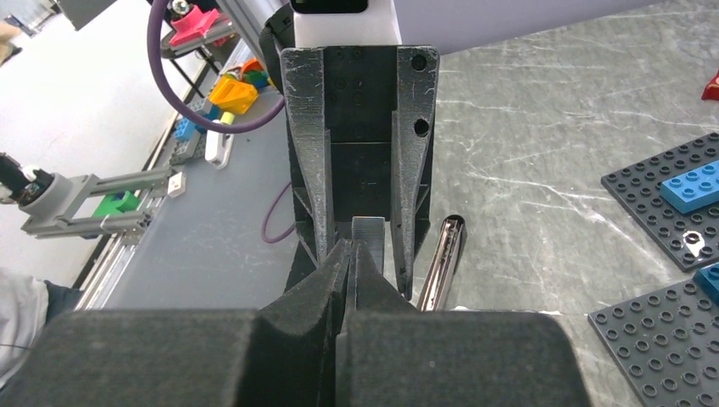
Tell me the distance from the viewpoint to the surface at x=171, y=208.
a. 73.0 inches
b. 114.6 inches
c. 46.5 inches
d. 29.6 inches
d
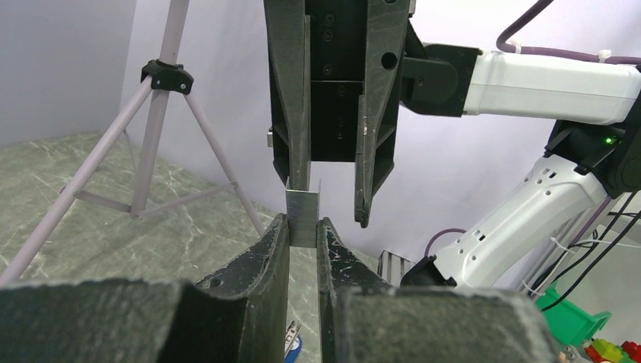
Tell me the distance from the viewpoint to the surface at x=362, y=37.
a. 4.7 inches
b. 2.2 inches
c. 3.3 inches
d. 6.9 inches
d
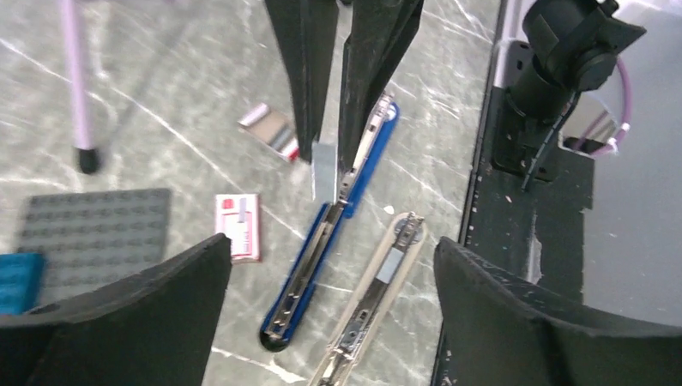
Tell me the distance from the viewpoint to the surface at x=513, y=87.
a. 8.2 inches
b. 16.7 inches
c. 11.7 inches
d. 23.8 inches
b
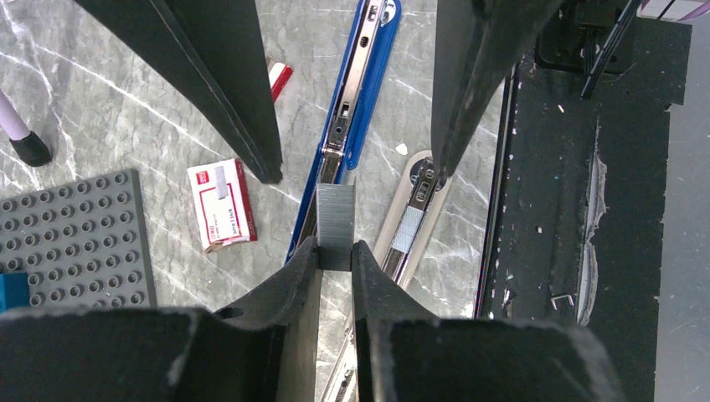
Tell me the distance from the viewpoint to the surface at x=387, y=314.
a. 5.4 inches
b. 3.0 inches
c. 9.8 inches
b
